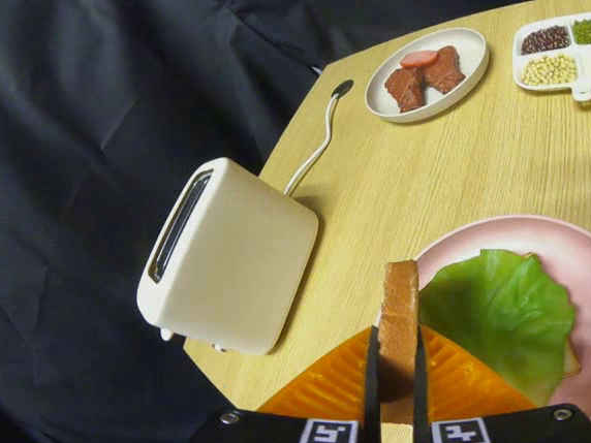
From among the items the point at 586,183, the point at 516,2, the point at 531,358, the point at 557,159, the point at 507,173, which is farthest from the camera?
the point at 516,2

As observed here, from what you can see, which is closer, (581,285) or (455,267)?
(581,285)

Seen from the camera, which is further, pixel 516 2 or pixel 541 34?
pixel 516 2

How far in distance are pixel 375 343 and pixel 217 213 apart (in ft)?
0.839

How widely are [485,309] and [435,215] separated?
143mm

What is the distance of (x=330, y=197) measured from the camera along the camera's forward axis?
46.8cm

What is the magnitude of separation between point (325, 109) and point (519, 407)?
2.125 ft

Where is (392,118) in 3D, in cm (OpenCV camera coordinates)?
(12.5, -16.0, 42.2)

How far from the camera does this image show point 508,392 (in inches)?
2.98

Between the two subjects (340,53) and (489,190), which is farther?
(340,53)

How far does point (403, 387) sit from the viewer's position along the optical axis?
109 mm

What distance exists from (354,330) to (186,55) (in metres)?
1.042

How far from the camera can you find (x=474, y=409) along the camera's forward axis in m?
0.073

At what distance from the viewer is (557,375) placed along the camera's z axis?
0.452ft

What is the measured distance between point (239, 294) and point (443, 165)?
277 mm

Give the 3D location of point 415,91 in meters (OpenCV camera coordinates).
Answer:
(0.152, -0.200, 0.400)

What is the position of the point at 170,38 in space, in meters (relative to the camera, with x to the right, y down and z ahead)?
(-0.457, -0.637, 0.897)

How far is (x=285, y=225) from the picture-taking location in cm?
39.9

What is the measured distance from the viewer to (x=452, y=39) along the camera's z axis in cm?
41.0

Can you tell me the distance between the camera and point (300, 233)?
0.411 m

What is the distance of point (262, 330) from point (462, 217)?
26.6 centimetres

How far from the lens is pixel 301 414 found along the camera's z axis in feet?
0.274

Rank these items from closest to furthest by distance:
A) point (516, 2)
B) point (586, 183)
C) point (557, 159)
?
point (586, 183), point (557, 159), point (516, 2)
